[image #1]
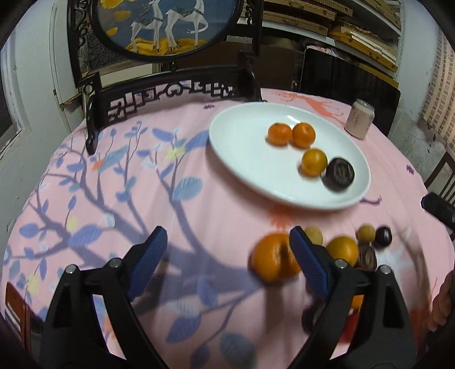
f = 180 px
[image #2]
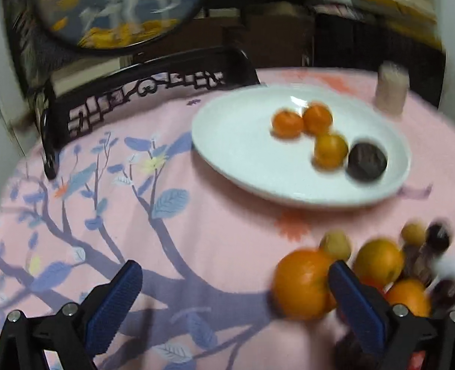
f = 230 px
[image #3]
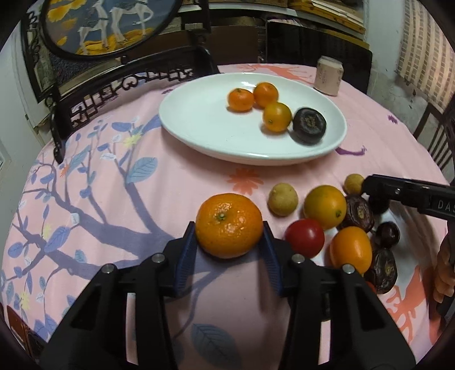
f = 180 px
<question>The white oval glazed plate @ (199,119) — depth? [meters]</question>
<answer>0.226 m</answer>
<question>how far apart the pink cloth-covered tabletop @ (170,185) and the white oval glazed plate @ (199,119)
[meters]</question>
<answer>0.110 m</answer>
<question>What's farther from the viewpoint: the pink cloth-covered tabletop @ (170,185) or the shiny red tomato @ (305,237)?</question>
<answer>The pink cloth-covered tabletop</answer>
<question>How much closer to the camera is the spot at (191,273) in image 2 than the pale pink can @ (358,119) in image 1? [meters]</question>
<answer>0.154 m</answer>
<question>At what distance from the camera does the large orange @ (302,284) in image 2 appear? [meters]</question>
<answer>0.110 m</answer>
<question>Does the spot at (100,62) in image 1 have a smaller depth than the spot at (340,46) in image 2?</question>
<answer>Yes</answer>
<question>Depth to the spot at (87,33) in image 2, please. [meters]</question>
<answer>0.235 m</answer>
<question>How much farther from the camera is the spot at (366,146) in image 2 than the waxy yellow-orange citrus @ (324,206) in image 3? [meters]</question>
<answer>0.088 m</answer>
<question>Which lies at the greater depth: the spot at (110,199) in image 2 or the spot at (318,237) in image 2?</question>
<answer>The spot at (110,199) in image 2</answer>
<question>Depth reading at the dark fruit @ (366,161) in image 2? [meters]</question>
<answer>0.192 m</answer>
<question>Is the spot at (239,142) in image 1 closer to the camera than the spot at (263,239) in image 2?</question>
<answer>No</answer>
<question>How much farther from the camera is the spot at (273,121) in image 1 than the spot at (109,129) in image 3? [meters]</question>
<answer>0.080 m</answer>
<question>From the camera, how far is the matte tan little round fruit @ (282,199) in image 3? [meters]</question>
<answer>0.128 m</answer>
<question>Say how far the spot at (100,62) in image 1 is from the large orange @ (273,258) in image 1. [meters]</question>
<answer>1.494 m</answer>
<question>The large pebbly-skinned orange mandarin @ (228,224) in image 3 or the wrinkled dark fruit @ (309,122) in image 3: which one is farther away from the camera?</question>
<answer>The wrinkled dark fruit</answer>
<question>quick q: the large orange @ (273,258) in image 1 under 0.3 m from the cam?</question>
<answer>Yes</answer>
